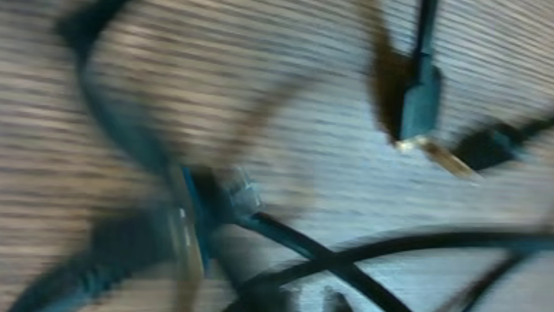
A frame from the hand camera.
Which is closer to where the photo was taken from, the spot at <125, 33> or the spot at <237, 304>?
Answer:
The spot at <125, 33>
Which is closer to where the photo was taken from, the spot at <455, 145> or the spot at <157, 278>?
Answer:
The spot at <157, 278>
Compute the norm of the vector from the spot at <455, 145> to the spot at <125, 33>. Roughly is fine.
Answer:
113 millimeters
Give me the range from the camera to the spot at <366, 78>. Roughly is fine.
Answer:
135 millimeters
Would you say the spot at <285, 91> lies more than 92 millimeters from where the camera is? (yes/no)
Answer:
Yes
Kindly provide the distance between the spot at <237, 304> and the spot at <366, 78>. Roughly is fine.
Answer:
81 millimeters
